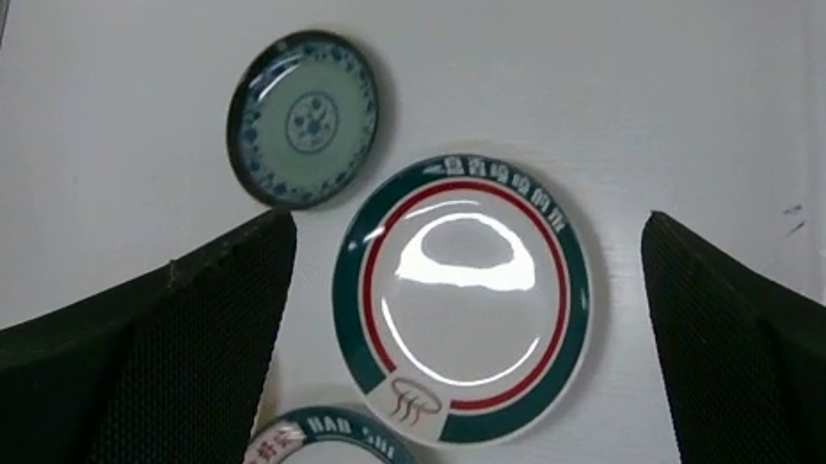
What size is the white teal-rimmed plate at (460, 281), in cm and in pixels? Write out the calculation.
Real size ≈ 19.4 cm
Opposite edges: (455, 155), (468, 442)
Size in pixels = sqrt((468 - 455)^2 + (442 - 155)^2) = 287 px
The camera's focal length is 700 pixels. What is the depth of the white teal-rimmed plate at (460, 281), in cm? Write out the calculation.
Distance from the camera = focal length * real size / size in pixels = 700 * 19.4 / 287 = 47.3 cm
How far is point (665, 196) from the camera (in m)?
0.459
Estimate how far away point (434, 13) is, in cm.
55.2
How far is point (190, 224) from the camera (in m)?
0.608
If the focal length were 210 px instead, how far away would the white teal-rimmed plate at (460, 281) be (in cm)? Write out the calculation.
Distance from the camera = focal length * real size / size in pixels = 210 * 19.4 / 287 = 14.2 cm
